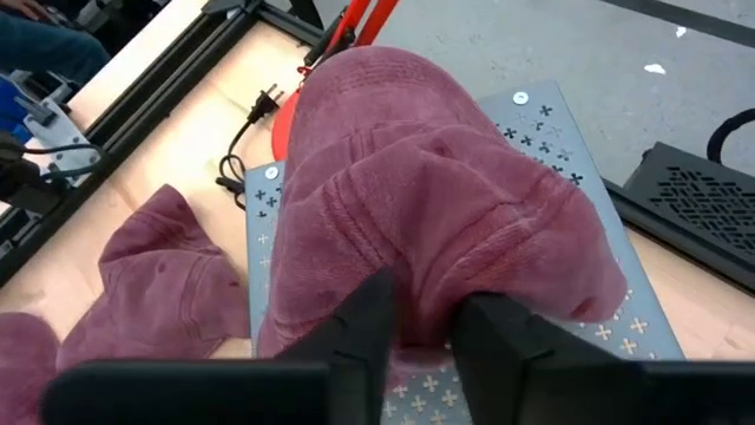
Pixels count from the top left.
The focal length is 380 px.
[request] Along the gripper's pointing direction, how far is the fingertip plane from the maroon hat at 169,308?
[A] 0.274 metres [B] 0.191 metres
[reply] B
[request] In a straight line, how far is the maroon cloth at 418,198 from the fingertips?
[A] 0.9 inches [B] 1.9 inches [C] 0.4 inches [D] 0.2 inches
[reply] A
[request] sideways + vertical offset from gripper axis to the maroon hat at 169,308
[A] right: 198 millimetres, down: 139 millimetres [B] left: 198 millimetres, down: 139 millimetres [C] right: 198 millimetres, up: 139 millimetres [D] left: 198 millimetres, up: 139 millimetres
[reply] B
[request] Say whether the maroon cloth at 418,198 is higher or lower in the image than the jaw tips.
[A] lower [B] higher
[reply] B
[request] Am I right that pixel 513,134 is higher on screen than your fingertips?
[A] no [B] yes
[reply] B
